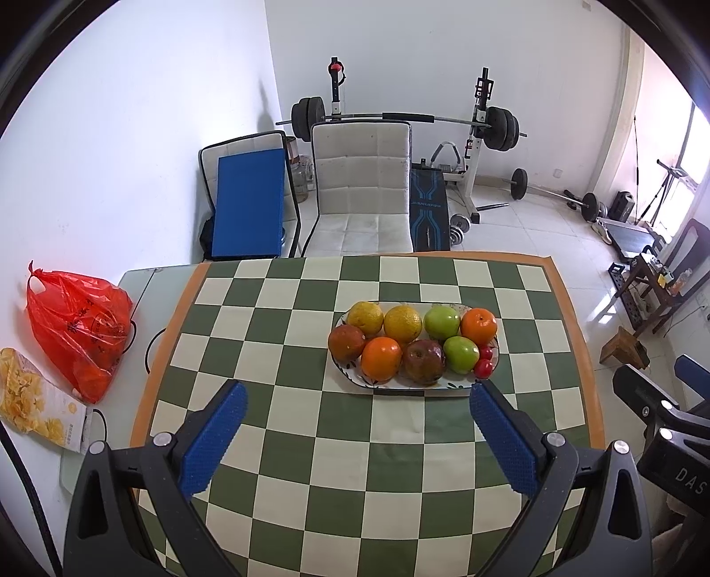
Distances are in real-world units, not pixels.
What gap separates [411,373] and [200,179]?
116.5 centimetres

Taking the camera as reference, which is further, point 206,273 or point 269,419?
point 206,273

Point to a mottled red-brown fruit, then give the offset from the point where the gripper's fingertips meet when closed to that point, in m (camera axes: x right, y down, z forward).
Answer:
(424, 362), offset (0.092, 0.049, 0.227)

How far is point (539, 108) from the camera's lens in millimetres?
1418

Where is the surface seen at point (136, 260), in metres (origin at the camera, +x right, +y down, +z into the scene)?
(-0.723, -0.135, 0.668)

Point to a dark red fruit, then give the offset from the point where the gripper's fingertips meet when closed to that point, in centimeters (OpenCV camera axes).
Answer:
[346,342], offset (-1.4, 2.3, 25.0)

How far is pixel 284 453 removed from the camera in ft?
1.136

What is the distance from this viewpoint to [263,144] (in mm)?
914

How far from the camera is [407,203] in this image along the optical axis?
1.099m

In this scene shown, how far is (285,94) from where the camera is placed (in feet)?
5.256

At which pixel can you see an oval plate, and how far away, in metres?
(460, 383), 0.381 metres

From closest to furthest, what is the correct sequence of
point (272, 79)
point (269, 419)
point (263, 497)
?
point (263, 497)
point (269, 419)
point (272, 79)

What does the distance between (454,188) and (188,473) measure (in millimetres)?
2433

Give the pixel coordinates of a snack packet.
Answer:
(31, 400)

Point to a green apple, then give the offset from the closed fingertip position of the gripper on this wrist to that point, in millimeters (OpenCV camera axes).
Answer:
[442, 322], offset (133, -2, 279)

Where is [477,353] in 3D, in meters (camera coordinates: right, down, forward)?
(0.182, 0.078, 0.377)

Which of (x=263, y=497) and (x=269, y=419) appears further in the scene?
(x=269, y=419)

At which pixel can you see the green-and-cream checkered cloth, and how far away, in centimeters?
(284, 337), 46.5 centimeters

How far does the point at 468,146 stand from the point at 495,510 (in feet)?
6.831

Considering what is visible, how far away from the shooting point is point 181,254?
36.01 inches

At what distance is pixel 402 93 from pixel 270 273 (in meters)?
1.838

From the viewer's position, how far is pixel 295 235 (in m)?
1.126

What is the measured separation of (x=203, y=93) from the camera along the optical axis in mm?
810
